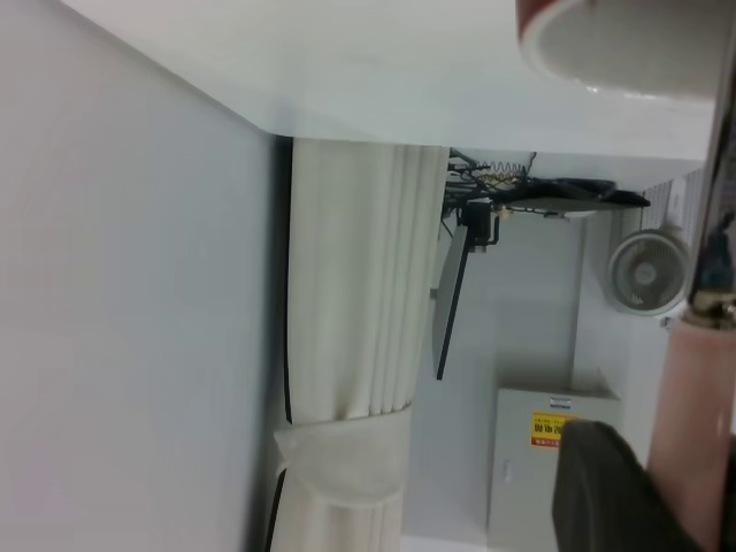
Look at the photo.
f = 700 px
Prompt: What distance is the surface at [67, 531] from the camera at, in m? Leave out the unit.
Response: 0.476

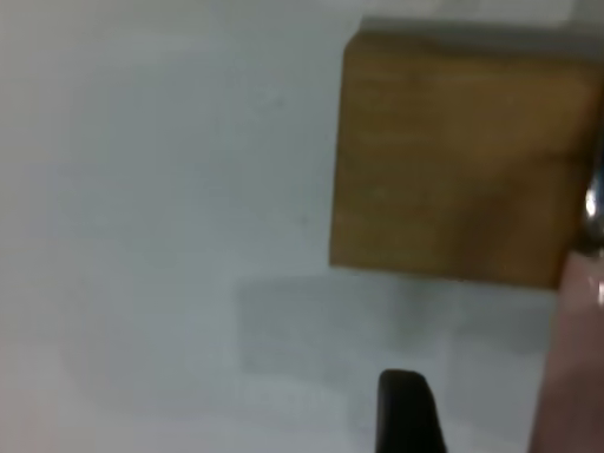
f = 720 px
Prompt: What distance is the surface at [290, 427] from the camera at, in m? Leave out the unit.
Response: 0.162

